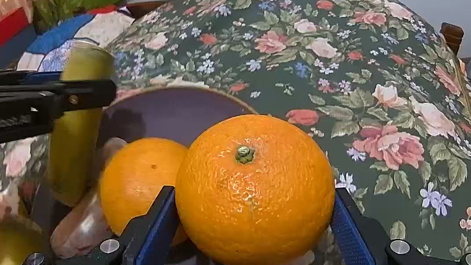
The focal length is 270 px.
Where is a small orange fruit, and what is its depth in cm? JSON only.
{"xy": [254, 194], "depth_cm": 8.7}
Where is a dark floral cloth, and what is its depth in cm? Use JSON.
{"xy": [315, 48], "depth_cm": 33.0}
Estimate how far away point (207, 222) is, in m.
0.089
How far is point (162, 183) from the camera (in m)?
0.126
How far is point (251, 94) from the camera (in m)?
0.255
